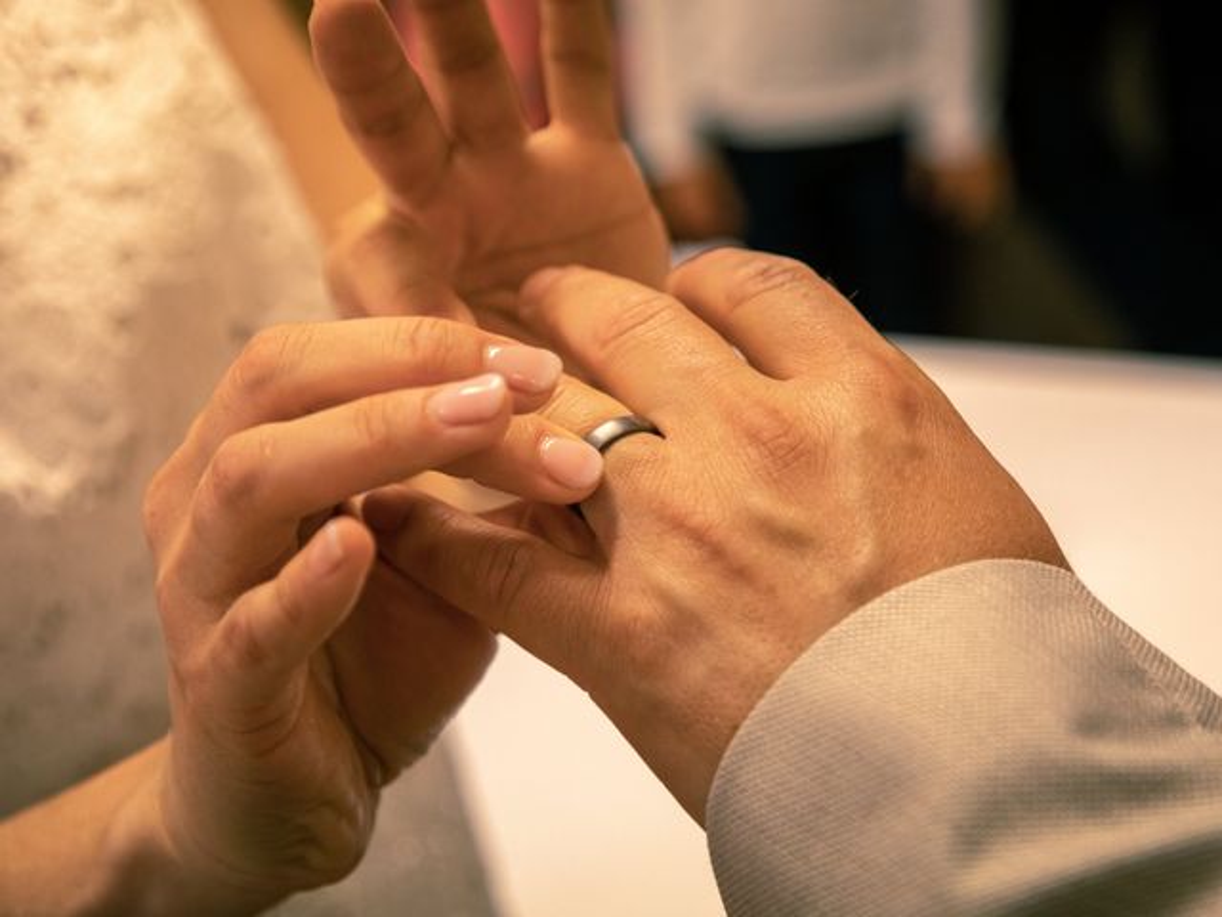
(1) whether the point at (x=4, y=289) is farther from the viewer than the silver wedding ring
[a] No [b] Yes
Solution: [b] Yes
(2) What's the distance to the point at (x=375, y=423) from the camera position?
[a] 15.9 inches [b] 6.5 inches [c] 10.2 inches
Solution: [a] 15.9 inches
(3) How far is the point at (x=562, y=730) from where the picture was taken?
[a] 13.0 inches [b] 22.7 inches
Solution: [b] 22.7 inches
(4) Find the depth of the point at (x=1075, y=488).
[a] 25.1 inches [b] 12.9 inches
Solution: [a] 25.1 inches
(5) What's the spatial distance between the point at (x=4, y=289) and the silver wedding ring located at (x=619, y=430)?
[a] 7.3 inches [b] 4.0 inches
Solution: [a] 7.3 inches
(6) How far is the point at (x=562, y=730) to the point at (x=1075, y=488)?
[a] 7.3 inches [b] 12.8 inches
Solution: [a] 7.3 inches
